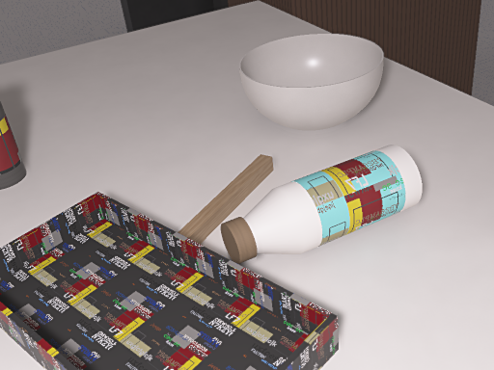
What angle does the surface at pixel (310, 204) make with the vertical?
~50°
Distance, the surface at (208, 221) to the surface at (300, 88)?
~154 mm
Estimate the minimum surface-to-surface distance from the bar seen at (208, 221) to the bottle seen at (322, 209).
~29 mm
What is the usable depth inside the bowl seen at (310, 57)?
~55 mm
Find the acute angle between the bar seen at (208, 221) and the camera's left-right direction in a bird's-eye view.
~59°
